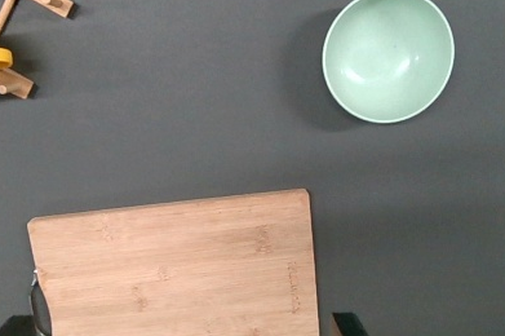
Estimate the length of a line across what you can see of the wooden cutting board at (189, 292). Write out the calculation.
True size: about 32.4 cm
Edge pixels: (48, 307), (314, 280)
Size in pixels = sqrt((314 - 48)^2 + (307 - 280)^2) = 267 px
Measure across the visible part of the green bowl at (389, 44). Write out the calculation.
True size: about 13.3 cm
Edge pixels: (323, 55), (453, 55)
Size in pixels = 453 - 323 = 130 px
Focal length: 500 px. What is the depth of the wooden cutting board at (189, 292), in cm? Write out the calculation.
Distance from the camera = focal length * true size / size in pixels = 500 * 32.4 / 267 = 60.7 cm
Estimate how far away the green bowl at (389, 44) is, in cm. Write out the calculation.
Distance from the camera = focal length * true size / size in pixels = 500 * 13.3 / 130 = 51.2 cm
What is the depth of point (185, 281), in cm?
59.9
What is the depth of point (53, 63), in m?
0.56
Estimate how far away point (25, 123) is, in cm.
57.2
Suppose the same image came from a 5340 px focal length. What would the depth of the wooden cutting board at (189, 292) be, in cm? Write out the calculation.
Distance from the camera = focal length * true size / size in pixels = 5340 * 32.4 / 267 = 648.0 cm
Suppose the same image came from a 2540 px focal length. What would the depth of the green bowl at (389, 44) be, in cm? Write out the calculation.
Distance from the camera = focal length * true size / size in pixels = 2540 * 13.3 / 130 = 259.9 cm
